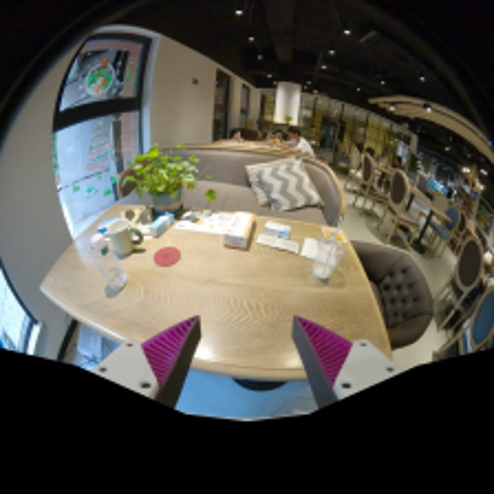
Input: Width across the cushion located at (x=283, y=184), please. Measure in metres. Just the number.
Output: 0.444
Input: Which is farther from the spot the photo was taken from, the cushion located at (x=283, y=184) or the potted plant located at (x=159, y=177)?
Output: cushion
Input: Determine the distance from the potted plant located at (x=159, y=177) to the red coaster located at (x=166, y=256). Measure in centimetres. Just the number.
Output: 30.8
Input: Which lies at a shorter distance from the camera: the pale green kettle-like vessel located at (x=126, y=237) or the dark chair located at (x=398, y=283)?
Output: pale green kettle-like vessel
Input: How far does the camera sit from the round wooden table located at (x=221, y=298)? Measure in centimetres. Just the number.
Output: 46.5
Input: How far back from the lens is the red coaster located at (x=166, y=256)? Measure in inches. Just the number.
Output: 22.2
